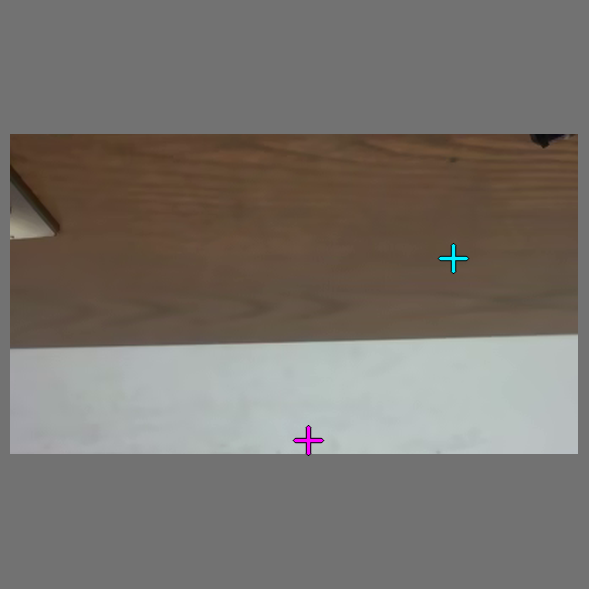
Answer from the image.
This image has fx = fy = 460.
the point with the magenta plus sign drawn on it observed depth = 554 mm.
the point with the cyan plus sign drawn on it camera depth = 443 mm.
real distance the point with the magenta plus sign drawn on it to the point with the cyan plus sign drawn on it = 272 mm.
